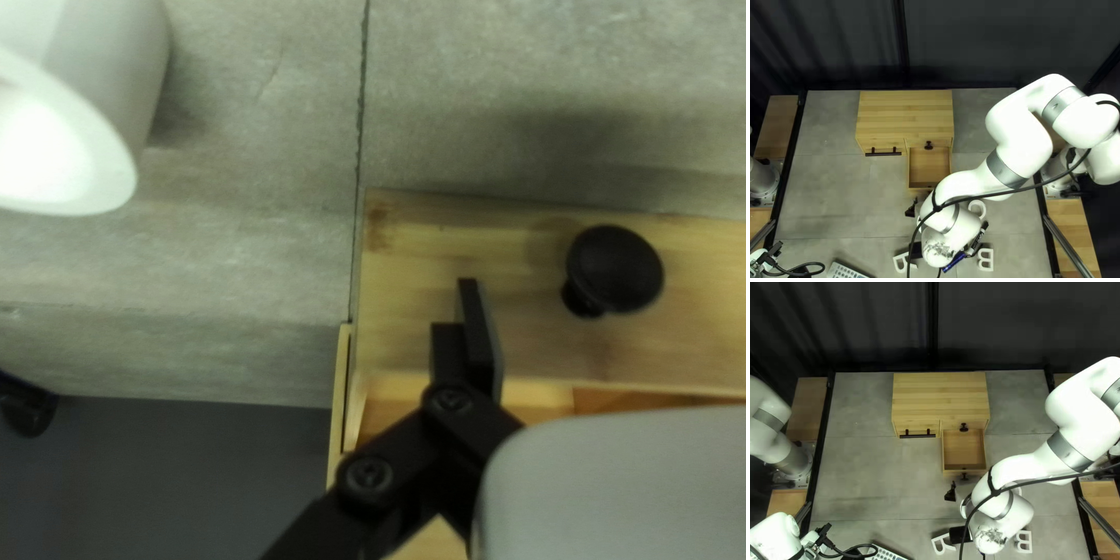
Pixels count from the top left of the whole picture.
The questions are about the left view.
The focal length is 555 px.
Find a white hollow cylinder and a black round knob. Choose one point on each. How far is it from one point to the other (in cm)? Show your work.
White hollow cylinder: pixel (118, 67), depth ≈ 11.2 cm
Black round knob: pixel (616, 269), depth ≈ 16.1 cm
Gap in the image plane ≈ 12.6 cm
Depth gap = 16.1 - 11.2 = 4.9 cm
Straight-line distance = sqrt(gap in the image plane^2 + depth gap^2) = sqrt(12.6^2 + 4.9^2) = 13.5 cm
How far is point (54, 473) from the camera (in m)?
0.597
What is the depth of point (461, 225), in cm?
18.7
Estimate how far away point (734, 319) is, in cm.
18.3
